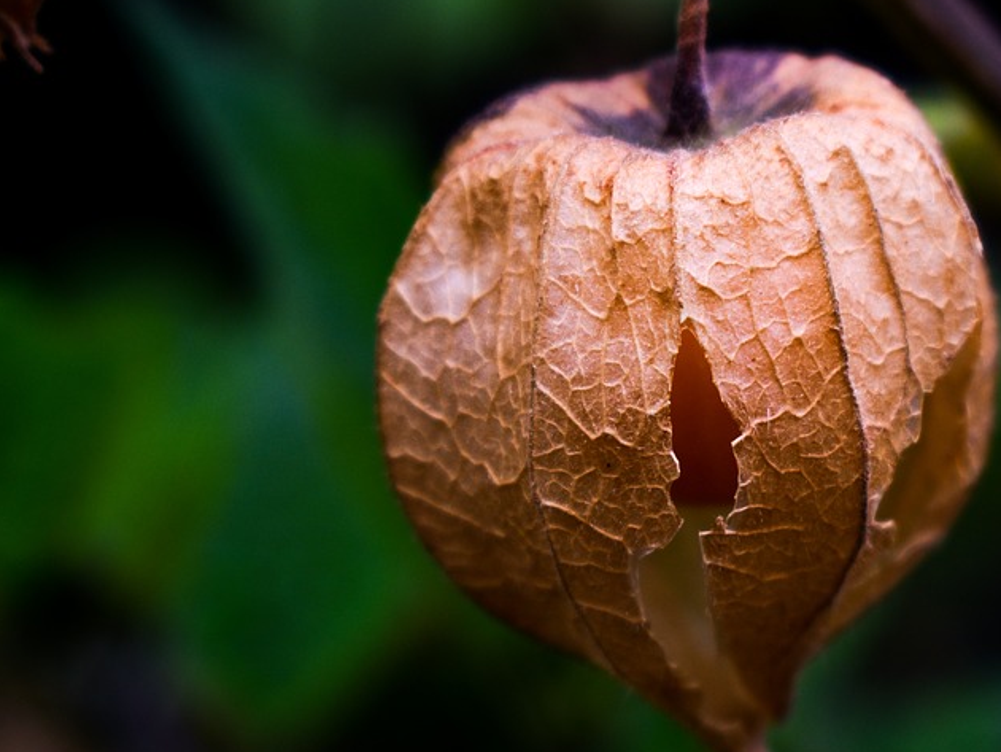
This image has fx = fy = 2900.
[request] How wide does the hand have to open to take the dried husk seen at x=776, y=339, in millimetres?
[reply] 32mm
[request] Camera distance of the dried husk seen at x=776, y=339, in millimetres?
[reply] 148mm
